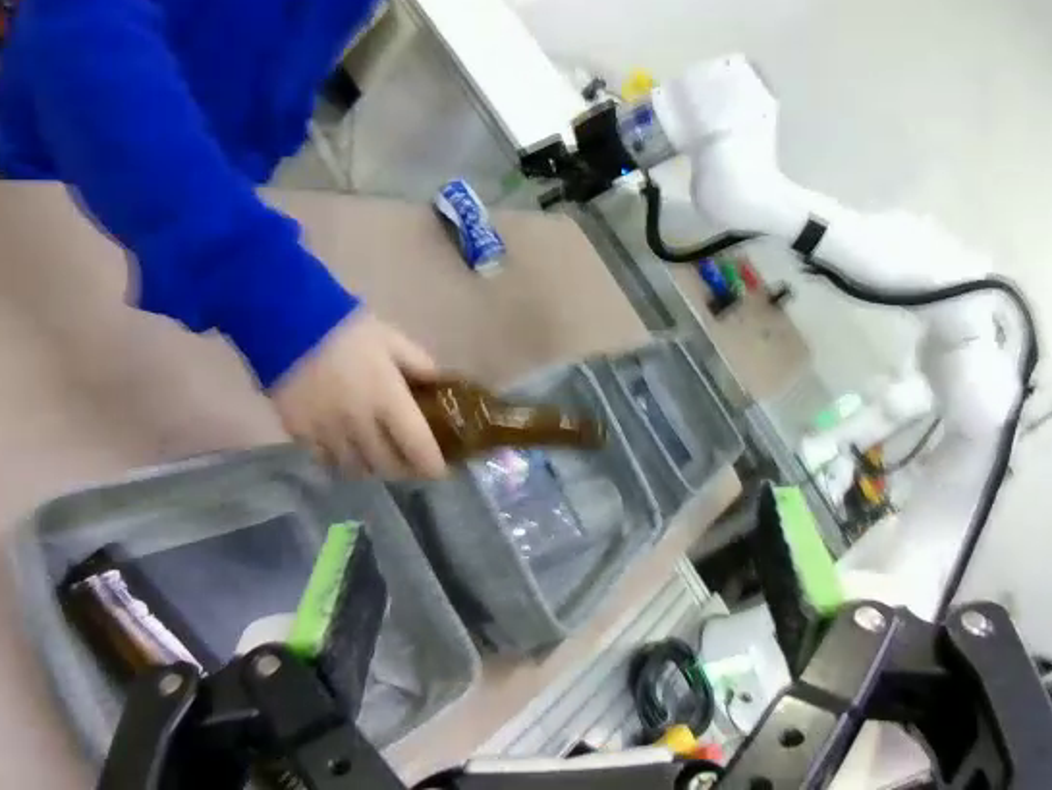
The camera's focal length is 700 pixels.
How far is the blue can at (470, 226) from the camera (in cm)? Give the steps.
True span ≈ 13.9 cm
Opposite edges: (446, 184), (495, 269)
Span in the image = √((495 − 446)² + (269 − 184)²) = 98 px
Depth = focal length × true span / span in the image = 700 × 13.9 / 98 = 99.3 cm
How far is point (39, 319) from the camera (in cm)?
45.0
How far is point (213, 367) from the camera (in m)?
0.559
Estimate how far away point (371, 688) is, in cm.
48.9
